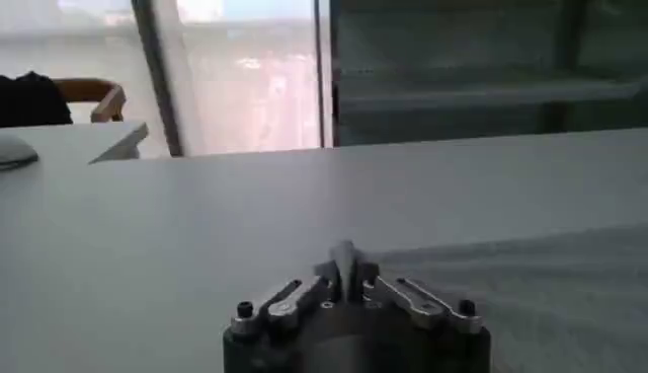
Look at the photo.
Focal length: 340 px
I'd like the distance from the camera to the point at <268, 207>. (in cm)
30.8 cm.
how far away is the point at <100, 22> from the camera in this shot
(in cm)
136.3 cm.
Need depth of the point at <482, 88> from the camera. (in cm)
101.0 cm.
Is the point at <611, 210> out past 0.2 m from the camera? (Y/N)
Y.
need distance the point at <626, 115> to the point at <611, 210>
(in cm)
109.3 cm.
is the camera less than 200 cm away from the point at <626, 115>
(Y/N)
Y.
